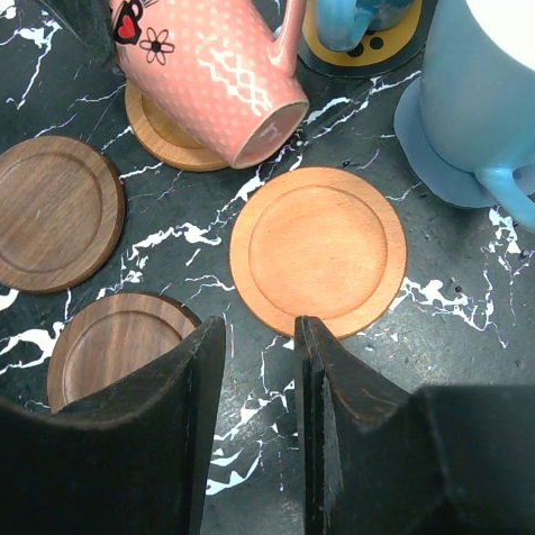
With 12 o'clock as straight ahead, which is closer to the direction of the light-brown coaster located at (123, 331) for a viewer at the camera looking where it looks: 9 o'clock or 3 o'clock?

9 o'clock

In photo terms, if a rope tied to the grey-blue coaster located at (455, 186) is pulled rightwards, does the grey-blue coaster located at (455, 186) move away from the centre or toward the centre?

Away from the centre

